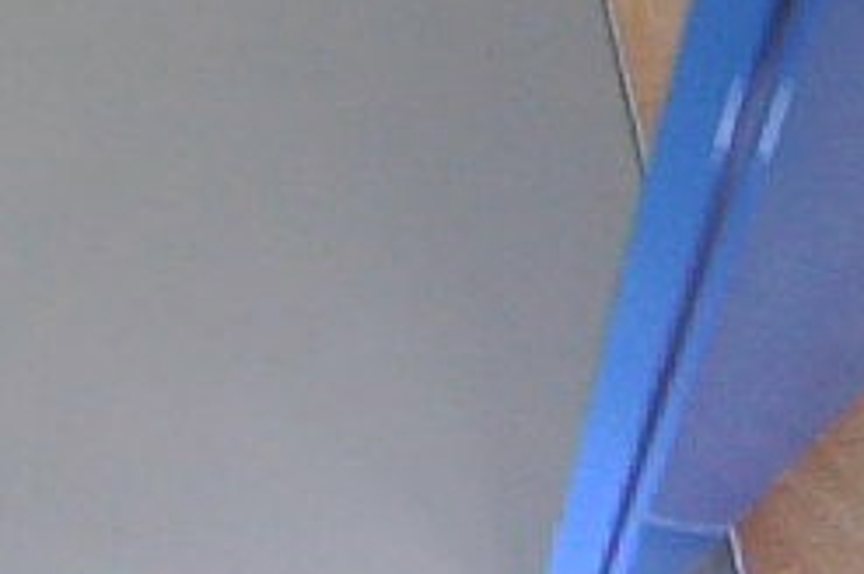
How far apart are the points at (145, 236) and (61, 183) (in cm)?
9.6
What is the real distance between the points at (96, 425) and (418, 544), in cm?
27.8
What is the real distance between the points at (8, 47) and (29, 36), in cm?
2.6
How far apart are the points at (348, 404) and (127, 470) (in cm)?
18.7
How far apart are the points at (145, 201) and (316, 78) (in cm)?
20.4
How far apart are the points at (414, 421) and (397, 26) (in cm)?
42.9
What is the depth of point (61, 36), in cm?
167.8
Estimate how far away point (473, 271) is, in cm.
150.1
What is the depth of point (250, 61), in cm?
165.0
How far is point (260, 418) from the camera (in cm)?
141.1
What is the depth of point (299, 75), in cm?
164.1
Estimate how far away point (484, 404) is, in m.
1.418
